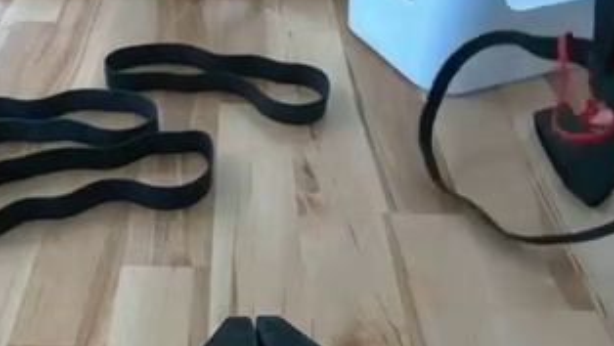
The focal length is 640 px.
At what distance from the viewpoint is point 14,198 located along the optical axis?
1.065 ft

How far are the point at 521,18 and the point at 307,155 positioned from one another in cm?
15.4

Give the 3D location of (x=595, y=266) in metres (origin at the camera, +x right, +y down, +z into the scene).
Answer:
(0.137, 0.047, 0.328)

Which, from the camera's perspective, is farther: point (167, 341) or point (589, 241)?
point (589, 241)

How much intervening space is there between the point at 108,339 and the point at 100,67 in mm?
234

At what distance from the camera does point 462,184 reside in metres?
0.370

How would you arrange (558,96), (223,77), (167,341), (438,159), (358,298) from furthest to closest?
(558,96) > (223,77) > (438,159) > (358,298) > (167,341)

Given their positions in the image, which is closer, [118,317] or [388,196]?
[118,317]

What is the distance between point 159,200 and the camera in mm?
328

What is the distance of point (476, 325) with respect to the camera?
0.959ft

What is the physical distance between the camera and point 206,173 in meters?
0.340

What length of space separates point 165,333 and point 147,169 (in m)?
0.118

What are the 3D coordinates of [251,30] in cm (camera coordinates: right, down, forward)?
(-4.4, -10.8, 49.4)

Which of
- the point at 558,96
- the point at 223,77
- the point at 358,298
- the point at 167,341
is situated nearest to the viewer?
the point at 167,341

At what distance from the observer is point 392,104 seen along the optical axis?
1.403 feet

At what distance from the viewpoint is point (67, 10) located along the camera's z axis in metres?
0.500

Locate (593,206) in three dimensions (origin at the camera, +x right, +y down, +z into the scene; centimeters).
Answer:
(14.9, 1.9, 36.3)

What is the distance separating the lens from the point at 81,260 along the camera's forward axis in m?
0.295

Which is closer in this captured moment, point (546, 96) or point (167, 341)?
point (167, 341)

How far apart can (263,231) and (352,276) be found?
0.052m

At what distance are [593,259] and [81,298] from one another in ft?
0.817

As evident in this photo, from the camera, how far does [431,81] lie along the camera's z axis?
437 mm

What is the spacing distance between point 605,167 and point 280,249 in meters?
0.178
